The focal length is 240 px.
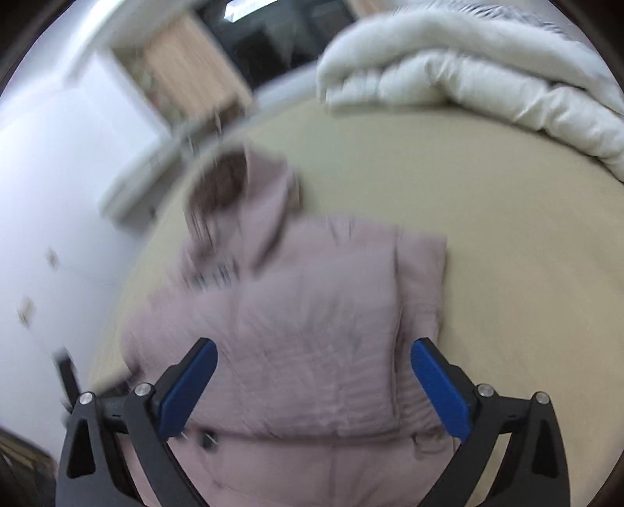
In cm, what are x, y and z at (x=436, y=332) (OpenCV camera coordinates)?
(8.1, 4.1, 14.0)

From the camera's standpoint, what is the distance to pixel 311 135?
1.758 ft

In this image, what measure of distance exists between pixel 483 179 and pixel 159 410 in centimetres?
34.1

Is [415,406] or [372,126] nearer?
[415,406]

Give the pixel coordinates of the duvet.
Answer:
(468, 70)

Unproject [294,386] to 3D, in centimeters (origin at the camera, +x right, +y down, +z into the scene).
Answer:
(-1.3, 8.0, 15.1)

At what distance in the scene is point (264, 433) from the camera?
144 mm

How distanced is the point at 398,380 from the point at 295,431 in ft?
0.249

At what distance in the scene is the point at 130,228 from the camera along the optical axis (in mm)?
1615

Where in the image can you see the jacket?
(304,312)

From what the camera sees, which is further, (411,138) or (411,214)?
(411,138)

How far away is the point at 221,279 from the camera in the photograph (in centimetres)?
27.6

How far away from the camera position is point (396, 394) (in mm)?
121

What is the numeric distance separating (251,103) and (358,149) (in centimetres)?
240.1

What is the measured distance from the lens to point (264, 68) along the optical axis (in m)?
1.883

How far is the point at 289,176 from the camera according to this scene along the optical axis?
0.333 metres

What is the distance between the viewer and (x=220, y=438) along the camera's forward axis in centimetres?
16.6

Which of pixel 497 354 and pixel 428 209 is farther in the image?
pixel 428 209

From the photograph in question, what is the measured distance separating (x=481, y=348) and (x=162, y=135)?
2.534m
